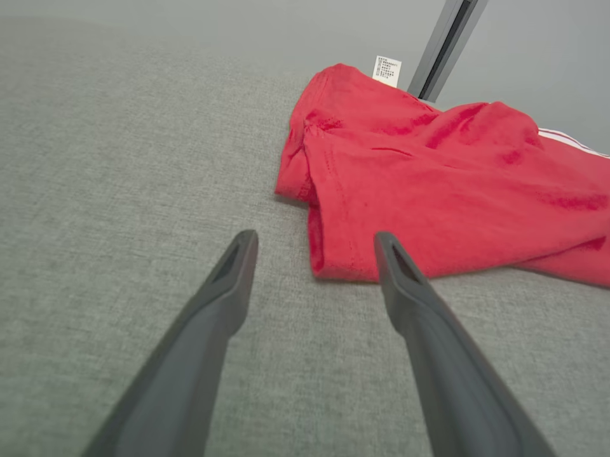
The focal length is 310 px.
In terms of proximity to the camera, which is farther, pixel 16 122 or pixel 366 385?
pixel 16 122

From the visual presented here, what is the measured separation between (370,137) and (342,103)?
56mm

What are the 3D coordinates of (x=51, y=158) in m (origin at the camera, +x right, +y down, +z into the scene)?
(-0.127, -0.035, 0.160)

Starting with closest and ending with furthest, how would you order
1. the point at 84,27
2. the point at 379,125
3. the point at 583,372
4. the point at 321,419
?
the point at 321,419 < the point at 583,372 < the point at 379,125 < the point at 84,27

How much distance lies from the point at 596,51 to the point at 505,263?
693mm

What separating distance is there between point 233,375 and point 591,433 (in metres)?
0.14

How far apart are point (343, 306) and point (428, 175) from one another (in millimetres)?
107

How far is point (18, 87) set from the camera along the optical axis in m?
0.20

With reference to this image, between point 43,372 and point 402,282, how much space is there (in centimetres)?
11.3

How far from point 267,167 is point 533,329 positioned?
0.16 meters

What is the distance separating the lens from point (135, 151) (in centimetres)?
17.4

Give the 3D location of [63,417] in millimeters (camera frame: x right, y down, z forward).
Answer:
(-71, 56, 94)

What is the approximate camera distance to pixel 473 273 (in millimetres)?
160

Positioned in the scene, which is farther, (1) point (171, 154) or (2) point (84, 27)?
(2) point (84, 27)

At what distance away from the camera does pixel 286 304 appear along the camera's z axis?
0.422ft

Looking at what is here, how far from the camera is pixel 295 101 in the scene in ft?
0.83

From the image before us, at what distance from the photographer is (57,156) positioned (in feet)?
0.53

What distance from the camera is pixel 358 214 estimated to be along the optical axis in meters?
0.16

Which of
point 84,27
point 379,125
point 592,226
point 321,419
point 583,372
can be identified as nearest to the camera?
point 321,419

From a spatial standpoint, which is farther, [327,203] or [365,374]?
[327,203]

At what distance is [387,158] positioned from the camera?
0.627 ft

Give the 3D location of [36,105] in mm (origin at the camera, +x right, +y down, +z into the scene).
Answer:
(-162, -74, 190)

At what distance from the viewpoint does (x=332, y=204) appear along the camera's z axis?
152 mm
